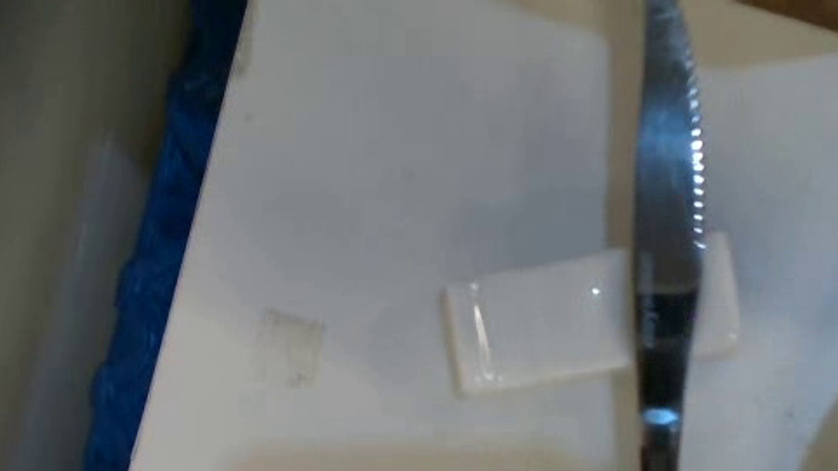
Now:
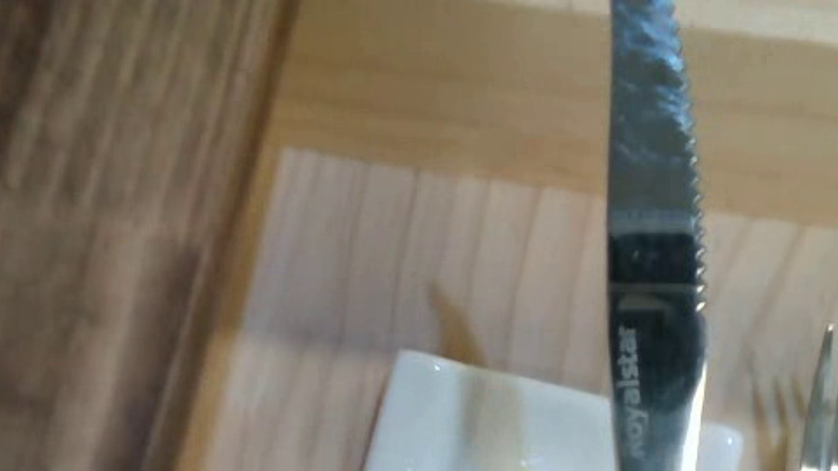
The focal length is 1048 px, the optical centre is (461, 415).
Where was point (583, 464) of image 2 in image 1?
out of view
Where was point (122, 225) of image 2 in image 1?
out of view
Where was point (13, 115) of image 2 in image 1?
out of view
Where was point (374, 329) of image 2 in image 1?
out of view
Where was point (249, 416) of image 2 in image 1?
out of view
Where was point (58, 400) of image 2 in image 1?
out of view
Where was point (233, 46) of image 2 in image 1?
out of view
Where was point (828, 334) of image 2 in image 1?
out of view
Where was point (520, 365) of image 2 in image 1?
out of view
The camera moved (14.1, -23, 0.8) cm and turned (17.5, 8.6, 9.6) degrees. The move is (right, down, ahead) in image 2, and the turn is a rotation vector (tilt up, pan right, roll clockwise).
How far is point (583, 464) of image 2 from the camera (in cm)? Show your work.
In image 1: out of view, so can't triangulate
Depth ≈ 30.9 cm
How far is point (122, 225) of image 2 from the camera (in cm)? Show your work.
In image 1: out of view, so can't triangulate
Depth ≈ 22.7 cm
